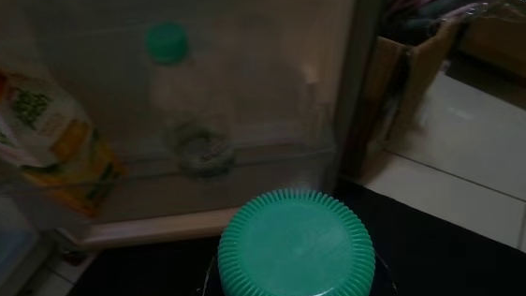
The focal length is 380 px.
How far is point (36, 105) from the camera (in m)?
0.210
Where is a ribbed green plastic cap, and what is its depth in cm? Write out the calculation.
Pixel: (297, 255)
Edges: (219, 269), (373, 269)
Apparent span = 373 − 219 = 154 px
Actual span ≈ 2.9 cm
Distance from the camera = focal length × actual span ÷ apparent span = 380 × 2.9 ÷ 154 = 7.2 cm
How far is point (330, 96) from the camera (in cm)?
26.7
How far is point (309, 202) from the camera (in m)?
0.081
